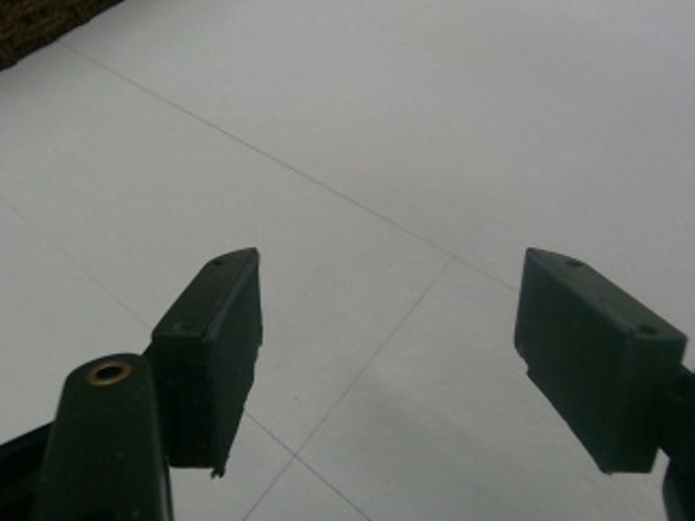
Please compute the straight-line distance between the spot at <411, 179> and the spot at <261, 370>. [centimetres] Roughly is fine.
roughly 10 centimetres
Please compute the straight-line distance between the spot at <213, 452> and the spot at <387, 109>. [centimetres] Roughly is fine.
roughly 20 centimetres
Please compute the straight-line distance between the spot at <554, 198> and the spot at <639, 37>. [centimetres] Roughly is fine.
roughly 13 centimetres
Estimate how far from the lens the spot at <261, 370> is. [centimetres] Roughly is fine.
The spot at <261, 370> sits about 16 centimetres away.
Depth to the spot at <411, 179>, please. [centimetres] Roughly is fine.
About 21 centimetres.
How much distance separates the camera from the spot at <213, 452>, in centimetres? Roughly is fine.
The depth is 7 centimetres.
